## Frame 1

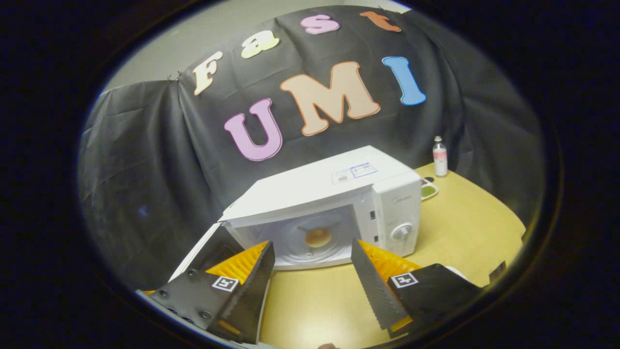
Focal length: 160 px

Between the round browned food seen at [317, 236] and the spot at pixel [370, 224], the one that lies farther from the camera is the round browned food seen at [317, 236].
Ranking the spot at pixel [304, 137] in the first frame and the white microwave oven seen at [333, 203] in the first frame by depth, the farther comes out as the spot at pixel [304, 137] in the first frame.
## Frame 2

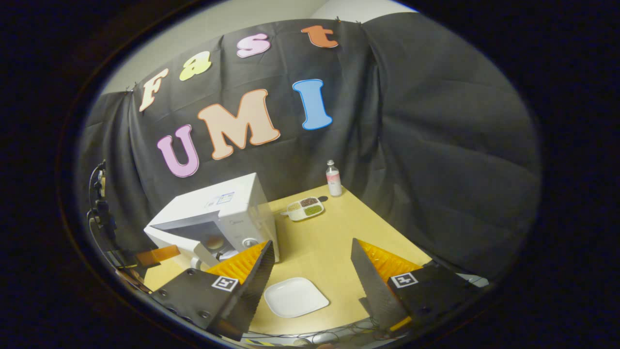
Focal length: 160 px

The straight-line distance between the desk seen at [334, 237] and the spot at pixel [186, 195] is 0.660 metres.
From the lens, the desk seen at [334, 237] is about 0.527 metres away.
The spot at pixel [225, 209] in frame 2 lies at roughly 0.359 metres from the camera.
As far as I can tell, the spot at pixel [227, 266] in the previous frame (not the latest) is 0.088 metres from the camera.
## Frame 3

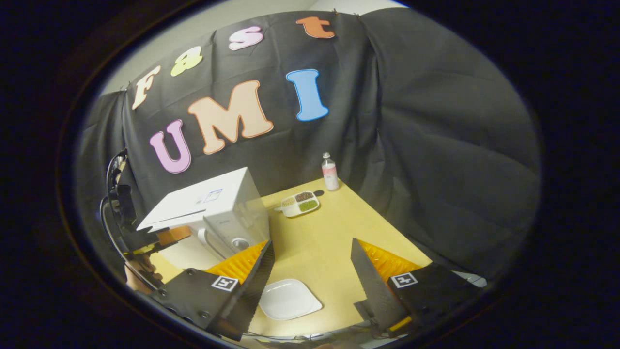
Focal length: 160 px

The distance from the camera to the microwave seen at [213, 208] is 0.324 metres.
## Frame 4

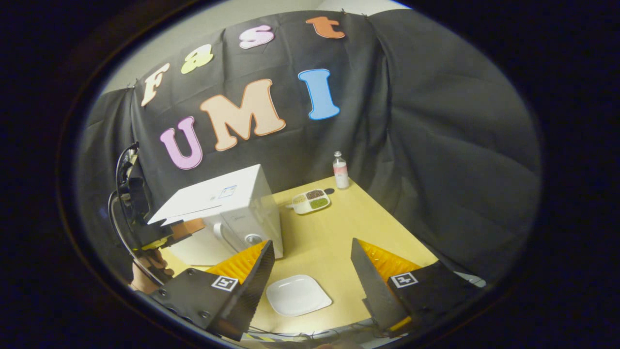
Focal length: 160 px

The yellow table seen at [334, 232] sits 0.520 metres from the camera.
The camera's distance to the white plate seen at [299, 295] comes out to 0.305 metres.
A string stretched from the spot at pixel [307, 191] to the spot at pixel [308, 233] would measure 0.332 metres.
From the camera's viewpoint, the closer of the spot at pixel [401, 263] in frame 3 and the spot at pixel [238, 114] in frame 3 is the spot at pixel [401, 263] in frame 3.
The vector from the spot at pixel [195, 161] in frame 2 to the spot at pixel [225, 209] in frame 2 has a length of 0.593 metres.
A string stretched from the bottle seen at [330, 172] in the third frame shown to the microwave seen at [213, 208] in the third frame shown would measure 0.537 metres.
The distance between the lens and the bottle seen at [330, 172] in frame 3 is 0.729 metres.
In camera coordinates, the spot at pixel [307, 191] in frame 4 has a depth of 0.840 metres.
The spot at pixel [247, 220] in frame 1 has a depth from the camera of 0.302 metres.
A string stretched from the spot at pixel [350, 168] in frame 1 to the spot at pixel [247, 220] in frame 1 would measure 0.269 metres.
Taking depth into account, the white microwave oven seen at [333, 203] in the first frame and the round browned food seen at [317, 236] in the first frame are 0.256 metres apart.
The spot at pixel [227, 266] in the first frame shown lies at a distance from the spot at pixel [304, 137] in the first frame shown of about 0.691 metres.
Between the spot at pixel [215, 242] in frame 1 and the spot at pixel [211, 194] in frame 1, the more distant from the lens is the spot at pixel [211, 194] in frame 1.
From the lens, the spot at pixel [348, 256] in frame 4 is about 0.410 metres away.
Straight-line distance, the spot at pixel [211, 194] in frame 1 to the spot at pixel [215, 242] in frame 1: 0.767 metres.
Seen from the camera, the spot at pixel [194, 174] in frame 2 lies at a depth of 0.721 metres.
